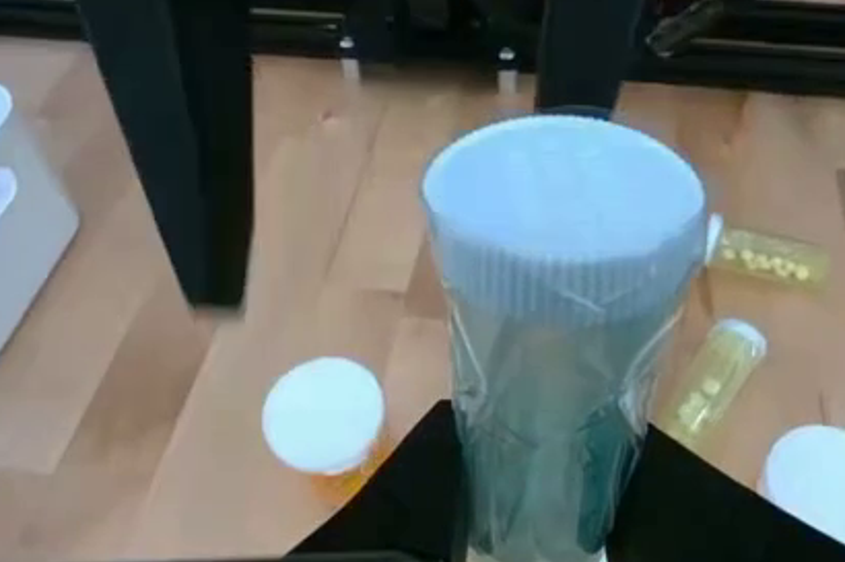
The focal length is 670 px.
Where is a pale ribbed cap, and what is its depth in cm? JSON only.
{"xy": [565, 198], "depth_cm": 6.7}
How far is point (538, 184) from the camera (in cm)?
6.8
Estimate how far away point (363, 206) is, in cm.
39.6
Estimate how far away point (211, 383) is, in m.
0.33
